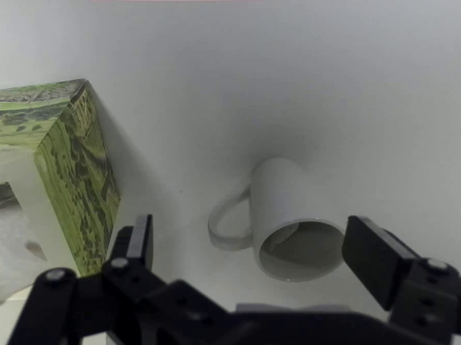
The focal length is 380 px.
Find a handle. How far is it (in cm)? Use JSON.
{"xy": [227, 242], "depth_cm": 28.8}
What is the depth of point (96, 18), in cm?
28.1
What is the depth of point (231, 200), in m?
0.34
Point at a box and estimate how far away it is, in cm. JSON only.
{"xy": [15, 136], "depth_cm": 22.7}
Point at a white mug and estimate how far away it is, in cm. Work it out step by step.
Location: (295, 234)
Opposite edges: (240, 189), (323, 275)
Apparent size = √((323 − 240)² + (275 − 189)²) = 120 px
Physical size ≈ 10.4 cm
Distance = focal length × physical size ÷ apparent size = 380 × 10.4 ÷ 120 = 32.9 cm
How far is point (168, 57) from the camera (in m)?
0.30
